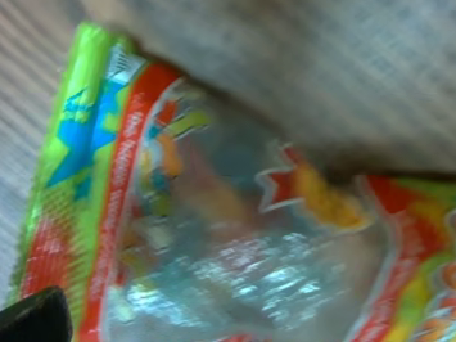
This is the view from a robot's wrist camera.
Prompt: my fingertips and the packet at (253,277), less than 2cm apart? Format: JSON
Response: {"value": false}

